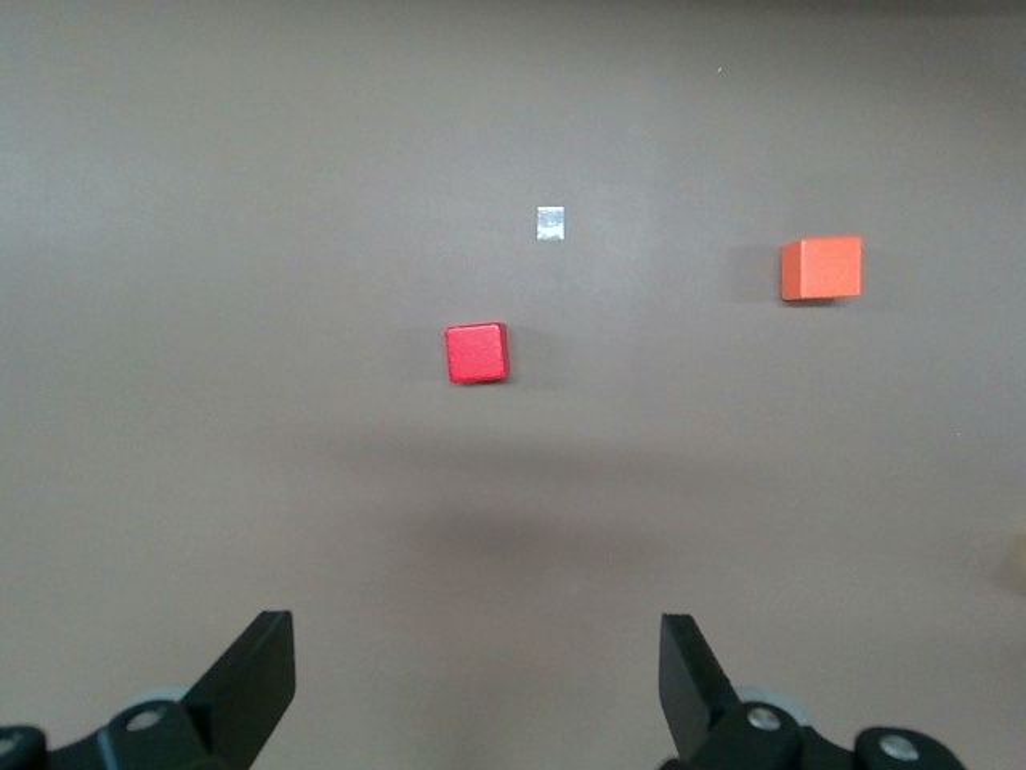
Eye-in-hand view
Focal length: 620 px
1. For an observer opposite the camera and looking at it, does the orange cube at (823, 270) appear to the right of the red block at (478, 352)?
no
2. Reading the objects left to right like words in a sentence, does the orange cube at (823, 270) come after or before the red block at (478, 352)?
after
